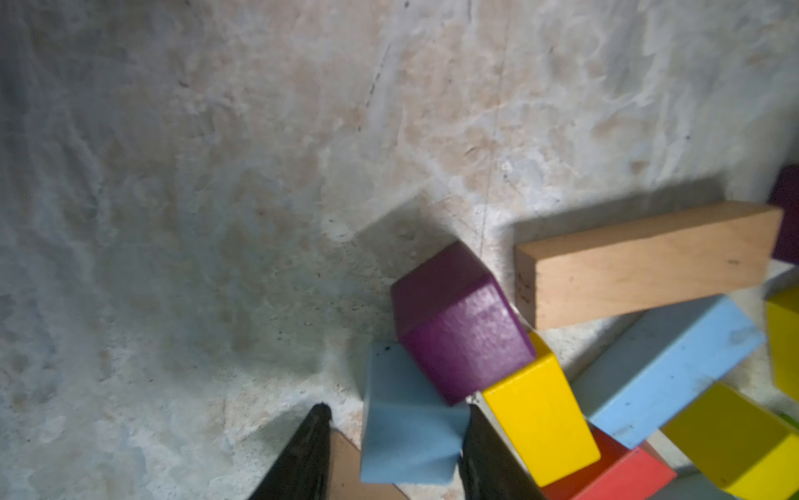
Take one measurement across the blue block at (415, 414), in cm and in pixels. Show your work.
Actual size ≈ 3.2 cm
Opposite edges: (363, 411), (470, 418)
Size in pixels = sqrt((470 - 363)^2 + (418 - 411)^2) = 107 px
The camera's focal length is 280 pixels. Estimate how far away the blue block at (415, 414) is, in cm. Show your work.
Distance = focal length * actual size / size in pixels = 280 * 3.2 / 107 = 8.4 cm
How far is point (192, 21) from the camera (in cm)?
7.3
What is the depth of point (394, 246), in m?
0.096
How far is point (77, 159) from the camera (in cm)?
8.2
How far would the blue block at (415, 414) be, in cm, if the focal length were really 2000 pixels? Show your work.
Distance = focal length * actual size / size in pixels = 2000 * 3.2 / 107 = 59.8 cm
